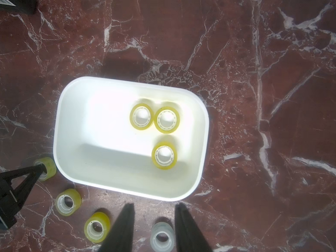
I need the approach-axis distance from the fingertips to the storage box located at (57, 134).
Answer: 14.9 cm
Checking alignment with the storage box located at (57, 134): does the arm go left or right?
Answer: left
